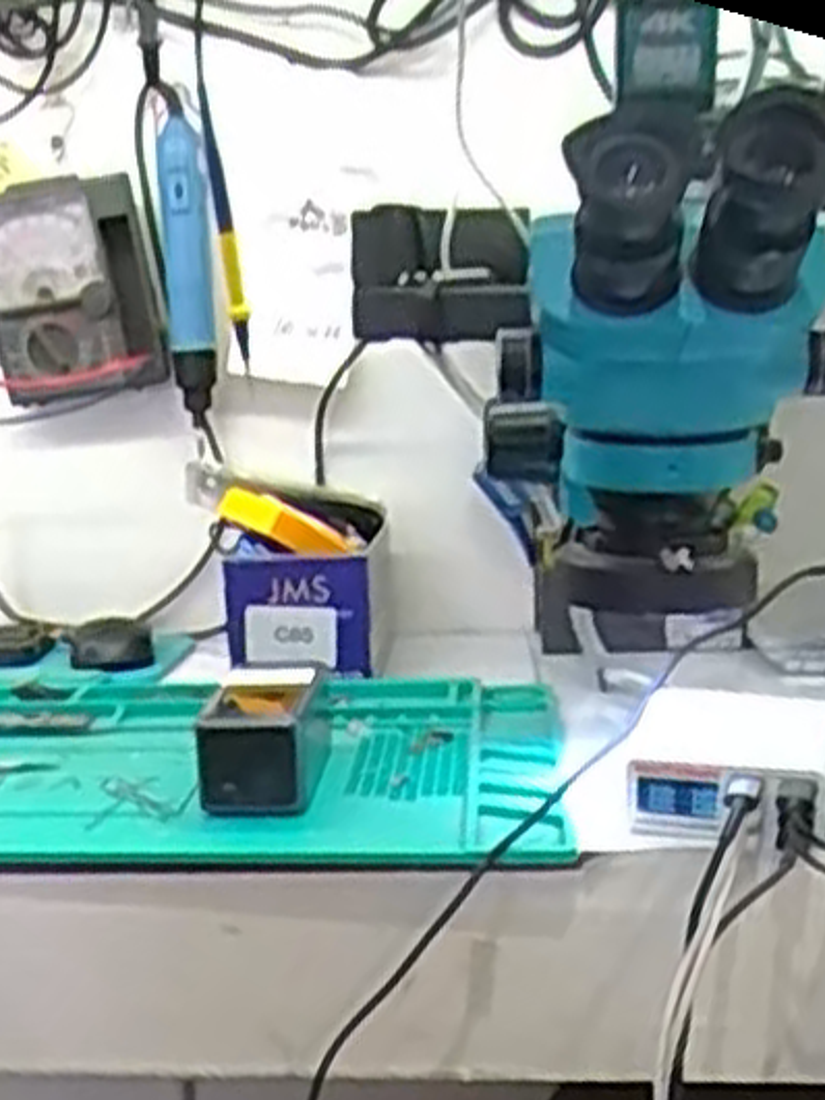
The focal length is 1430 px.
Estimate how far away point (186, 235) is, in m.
0.912
